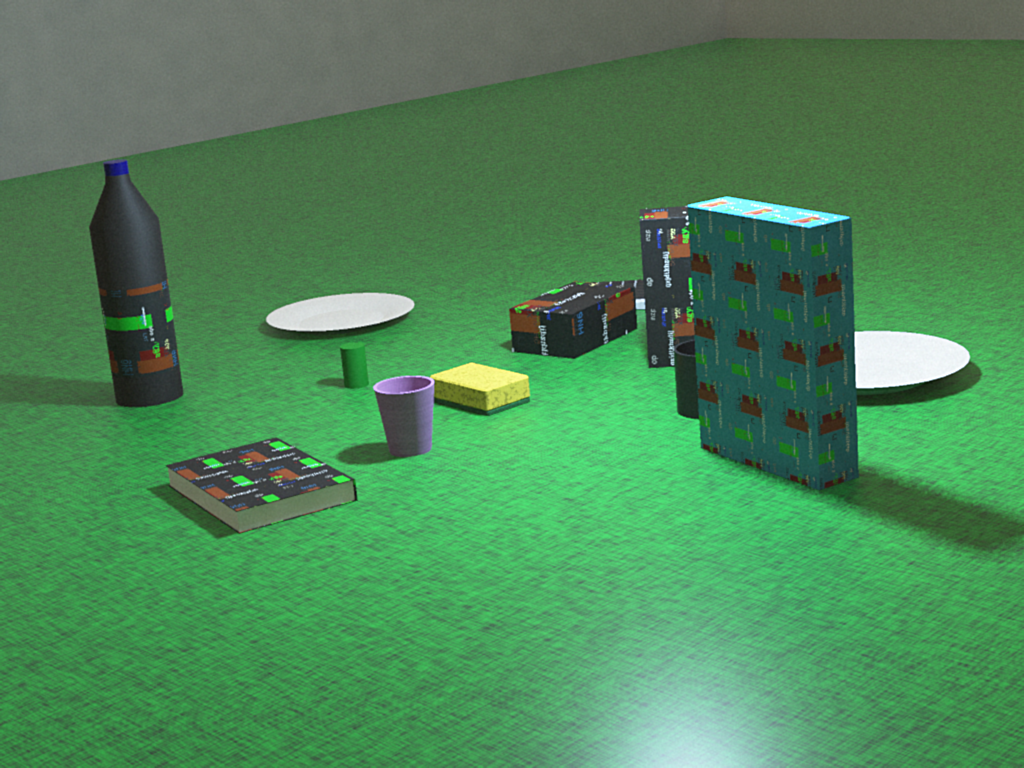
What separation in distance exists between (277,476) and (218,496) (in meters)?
0.074

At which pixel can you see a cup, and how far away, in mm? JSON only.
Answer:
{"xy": [406, 414], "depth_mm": 1923}

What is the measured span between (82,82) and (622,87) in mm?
1550

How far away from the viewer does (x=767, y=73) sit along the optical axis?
16.621ft

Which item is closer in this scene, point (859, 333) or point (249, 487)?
point (249, 487)

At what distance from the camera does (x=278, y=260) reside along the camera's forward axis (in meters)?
3.053

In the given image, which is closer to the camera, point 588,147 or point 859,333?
point 859,333

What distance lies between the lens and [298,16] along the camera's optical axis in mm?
4833

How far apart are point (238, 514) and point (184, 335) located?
0.879m

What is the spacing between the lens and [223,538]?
1.745 meters

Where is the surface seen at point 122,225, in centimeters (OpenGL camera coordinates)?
(-48.6, 19.8, -216.4)

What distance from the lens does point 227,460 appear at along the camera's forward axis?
6.256 feet

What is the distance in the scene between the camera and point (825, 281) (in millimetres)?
1683

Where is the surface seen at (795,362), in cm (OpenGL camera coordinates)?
(28.1, 2.1, -172.1)

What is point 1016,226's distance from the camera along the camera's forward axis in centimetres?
282.2

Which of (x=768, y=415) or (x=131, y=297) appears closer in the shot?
(x=768, y=415)

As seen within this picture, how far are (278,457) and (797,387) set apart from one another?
57.3 centimetres

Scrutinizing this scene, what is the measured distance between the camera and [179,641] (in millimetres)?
1510
